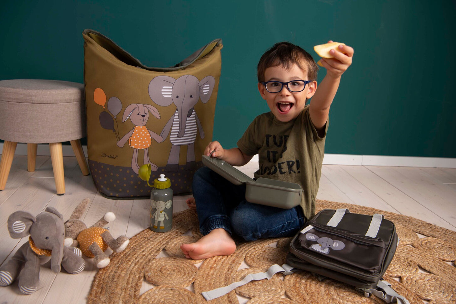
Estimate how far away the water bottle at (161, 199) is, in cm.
110.0
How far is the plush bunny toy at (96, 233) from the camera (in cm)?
96.4
